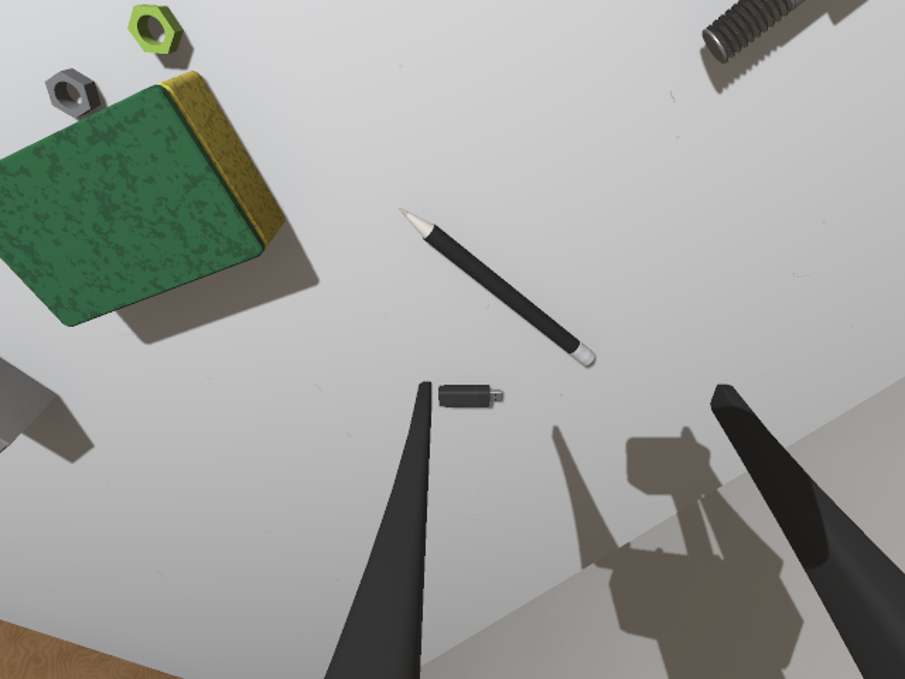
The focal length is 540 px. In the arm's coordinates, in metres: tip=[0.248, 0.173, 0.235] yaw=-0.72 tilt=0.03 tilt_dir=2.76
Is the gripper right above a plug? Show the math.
Plug: at (467, 395)
Where the gripper would land: (521, 182)
Offset right in the image ≈ -0.023 m
Offset up in the image ≈ -0.124 m
Image right, in the arm's axes = (cos(yaw), sin(yaw)) = (cos(-0.72), sin(-0.72)) = (0.752, -0.659)
Image up, in the arm's axes = (-sin(yaw), cos(yaw)) = (0.659, 0.752)
Move = offset right × image right + offset up × image up = -0.023 × (0.752, -0.659) + (-0.124) × (0.659, 0.752) = (-0.099, -0.078) m
Target = tip + move = (0.248, 0.173) + (-0.099, -0.078) = (0.149, 0.095) m
Distance to move = √((-0.099)² + (-0.078)²) = 0.126 m
Lined up (within 0.02 m)? 0.126 ≥ 0.02, so no
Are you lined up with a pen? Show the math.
Pen: at (499, 287)
Where the gripper would land: (521, 182)
Offset right in the image ≈ -0.008 m
Offset up in the image ≈ -0.051 m
Image right, in the arm's axes = (cos(yaw), sin(yaw)) = (cos(-0.72), sin(-0.72)) = (0.752, -0.659)
Image up, in the arm's axes = (-sin(yaw), cos(yaw)) = (0.659, 0.752)
Move = offset right × image right + offset up × image up = -0.008 × (0.752, -0.659) + (-0.051) × (0.659, 0.752) = (-0.040, -0.033) m
Target = tip + move = (0.248, 0.173) + (-0.040, -0.033) = (0.208, 0.140) m
Distance to move = √((-0.040)² + (-0.033)²) = 0.052 m
Lined up (within 0.02 m)? 0.052 ≥ 0.02, so no
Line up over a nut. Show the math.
Nut: at (144, 34)
Where the gripper would land: (521, 182)
Offset right in the image ≈ -0.157 m
Offset up in the image ≈ 0.059 m
Image right, in the arm's axes = (cos(yaw), sin(yaw)) = (cos(-0.72), sin(-0.72)) = (0.752, -0.659)
Image up, in the arm's axes = (-sin(yaw), cos(yaw)) = (0.659, 0.752)
Move = offset right × image right + offset up × image up = -0.157 × (0.752, -0.659) + 0.059 × (0.659, 0.752) = (-0.079, 0.148) m
Target = tip + move = (0.248, 0.173) + (-0.079, 0.148) = (0.169, 0.321) m
Distance to move = √((-0.079)² + 0.148²) = 0.168 m
Lined up to begin with (within 0.02 m)? 0.168 ≥ 0.02, so no
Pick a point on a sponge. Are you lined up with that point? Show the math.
Sponge: at (133, 202)
Where the gripper would land: (521, 182)
Offset right in the image ≈ -0.163 m
Offset up in the image ≈ 0.002 m
Image right, in the arm's axes = (cos(yaw), sin(yaw)) = (cos(-0.72), sin(-0.72)) = (0.752, -0.659)
Image up, in the arm's axes = (-sin(yaw), cos(yaw)) = (0.659, 0.752)
Move = offset right × image right + offset up × image up = -0.163 × (0.752, -0.659) + 0.002 × (0.659, 0.752) = (-0.121, 0.109) m
Target = tip + move = (0.248, 0.173) + (-0.121, 0.109) = (0.127, 0.282) m
Distance to move = √((-0.121)² + 0.109²) = 0.163 m
Lined up (within 0.02 m)? 0.163 ≥ 0.02, so no
